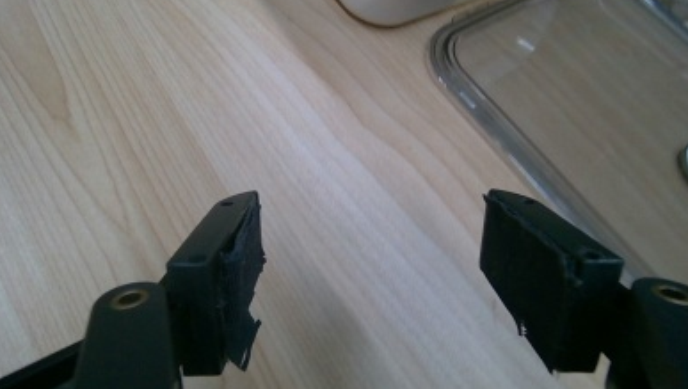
1. Of the spot at x=169, y=180 and the spot at x=116, y=347, which has the smaller depth?
the spot at x=116, y=347
2. From the camera, how far is the spot at x=411, y=244?
161 millimeters
3. Please identify which of the spot at x=27, y=221 and the spot at x=194, y=322 is nearest the camera.
the spot at x=194, y=322
4. Taking 370 millimeters as the threshold, is the spot at x=651, y=135 beyond it from the camera? (yes/no)
no
